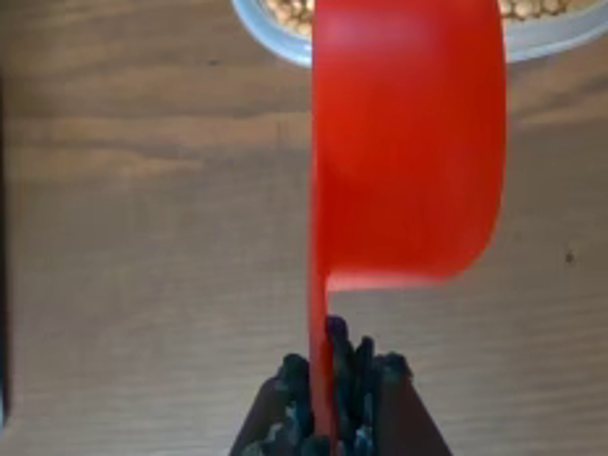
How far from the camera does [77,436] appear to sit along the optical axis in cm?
39.2

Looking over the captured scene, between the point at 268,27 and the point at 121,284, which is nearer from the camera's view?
the point at 268,27

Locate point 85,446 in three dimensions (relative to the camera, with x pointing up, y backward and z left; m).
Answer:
(-0.096, -0.391, 0.097)

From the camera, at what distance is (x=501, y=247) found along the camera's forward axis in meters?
0.36

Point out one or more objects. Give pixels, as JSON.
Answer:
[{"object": "red scoop", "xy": [402, 108]}]

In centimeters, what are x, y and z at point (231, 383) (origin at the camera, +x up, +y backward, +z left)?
(-6.7, -38.1, 3.1)

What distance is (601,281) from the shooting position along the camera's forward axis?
1.165 ft

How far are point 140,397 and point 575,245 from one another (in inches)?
7.87

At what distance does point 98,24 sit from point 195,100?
0.06 meters

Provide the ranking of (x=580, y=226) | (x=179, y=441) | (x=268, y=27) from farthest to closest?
(x=179, y=441) → (x=580, y=226) → (x=268, y=27)

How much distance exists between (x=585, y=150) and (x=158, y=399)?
0.21 meters

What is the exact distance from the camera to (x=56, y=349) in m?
0.40

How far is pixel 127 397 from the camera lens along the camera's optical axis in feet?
1.27

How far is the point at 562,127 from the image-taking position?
362mm

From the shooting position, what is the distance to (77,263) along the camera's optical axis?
1.301ft

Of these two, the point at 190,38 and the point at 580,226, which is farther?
the point at 190,38

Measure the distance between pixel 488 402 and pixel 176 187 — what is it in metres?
0.16

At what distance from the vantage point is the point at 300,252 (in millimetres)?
379
